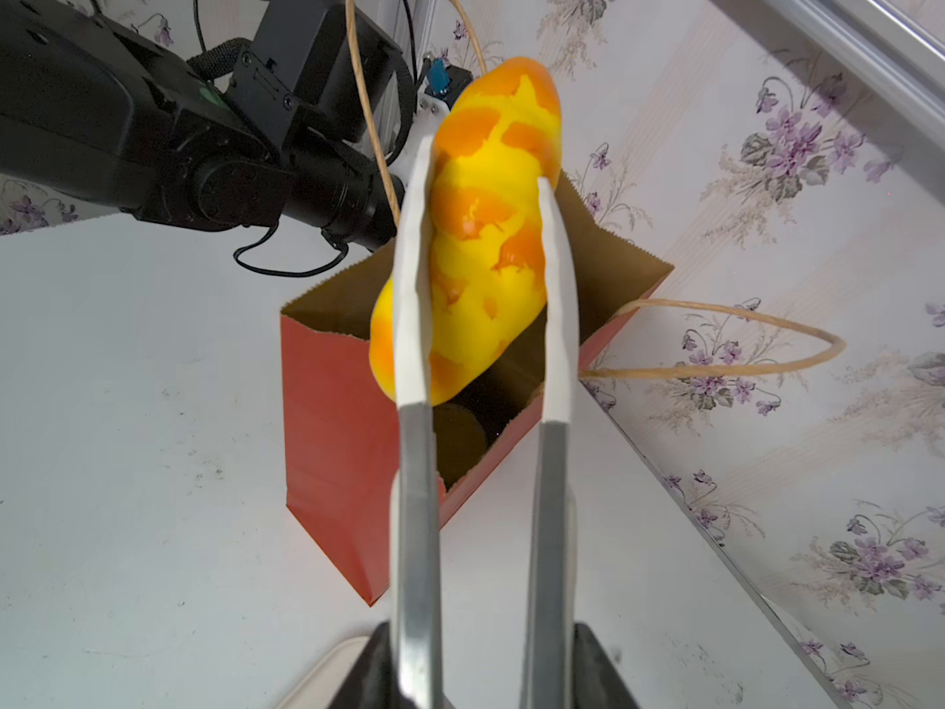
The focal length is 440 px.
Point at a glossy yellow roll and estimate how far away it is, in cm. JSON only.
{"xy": [495, 146], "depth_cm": 14.0}
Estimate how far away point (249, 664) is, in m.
0.33
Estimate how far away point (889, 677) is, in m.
0.49
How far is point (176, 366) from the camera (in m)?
0.41
